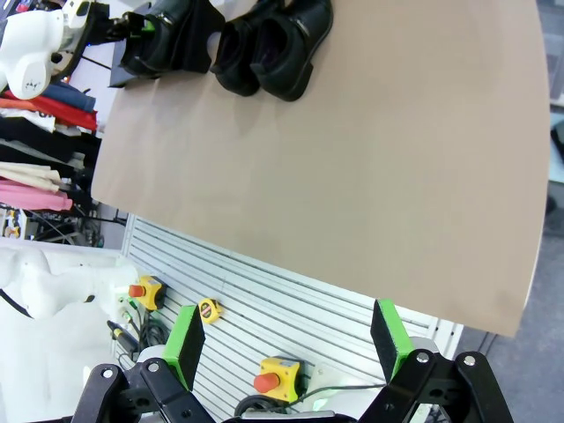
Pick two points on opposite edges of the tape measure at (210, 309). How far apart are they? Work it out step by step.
Physical size: about 6.0 cm
Edges: (207, 297), (213, 321)
Size in pixels = sqrt((213 - 207)^2 + (321 - 297)^2) = 25 px
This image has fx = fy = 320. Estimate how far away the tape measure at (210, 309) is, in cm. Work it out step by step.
Distance from the camera = focal length * physical size / size in pixels = 320 * 6.0 / 25 = 76.8 cm
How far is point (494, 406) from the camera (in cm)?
6.9
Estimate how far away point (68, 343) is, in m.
1.676
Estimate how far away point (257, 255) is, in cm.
54.1
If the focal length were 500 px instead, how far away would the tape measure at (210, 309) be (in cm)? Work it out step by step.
Distance from the camera = focal length * physical size / size in pixels = 500 * 6.0 / 25 = 120.0 cm
